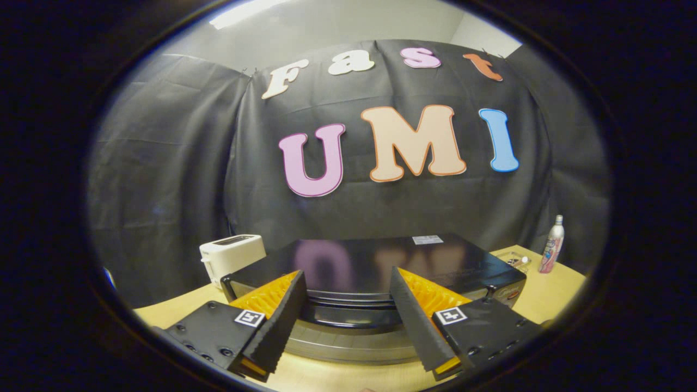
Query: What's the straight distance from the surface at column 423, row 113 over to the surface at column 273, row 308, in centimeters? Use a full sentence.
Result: The straight-line distance between the surface at column 423, row 113 and the surface at column 273, row 308 is 72.9 cm.
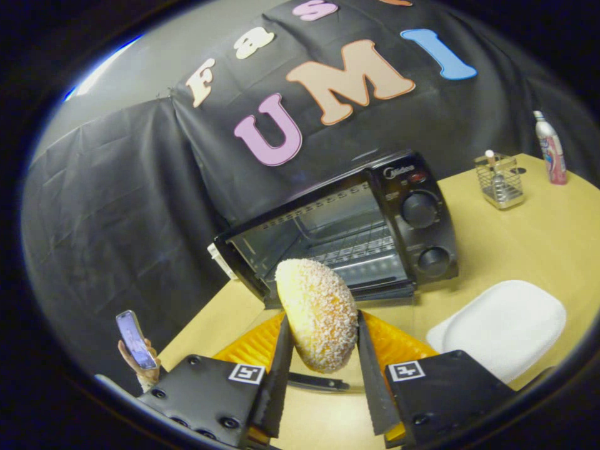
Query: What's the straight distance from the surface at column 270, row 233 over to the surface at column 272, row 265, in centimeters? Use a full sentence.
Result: The straight-line distance between the surface at column 270, row 233 and the surface at column 272, row 265 is 8.0 cm.
